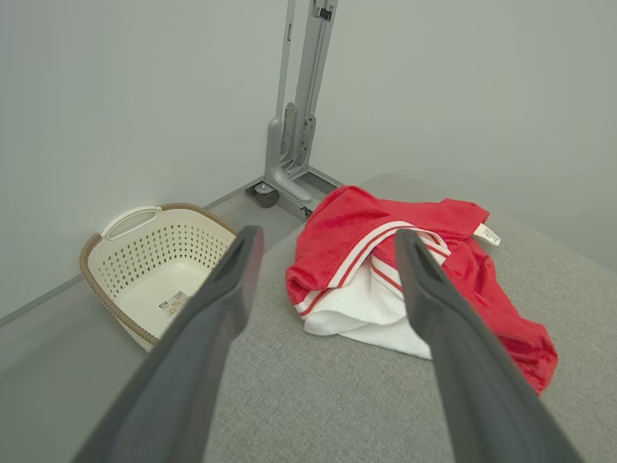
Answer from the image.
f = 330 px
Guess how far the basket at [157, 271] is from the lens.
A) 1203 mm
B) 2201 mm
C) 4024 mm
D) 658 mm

D

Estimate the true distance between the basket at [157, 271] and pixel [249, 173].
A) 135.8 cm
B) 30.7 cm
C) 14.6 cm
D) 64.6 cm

B

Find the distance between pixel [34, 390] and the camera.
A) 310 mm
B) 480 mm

B

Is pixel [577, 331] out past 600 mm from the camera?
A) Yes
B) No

B

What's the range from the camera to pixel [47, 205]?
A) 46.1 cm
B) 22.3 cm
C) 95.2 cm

A

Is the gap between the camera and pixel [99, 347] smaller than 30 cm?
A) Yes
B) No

B

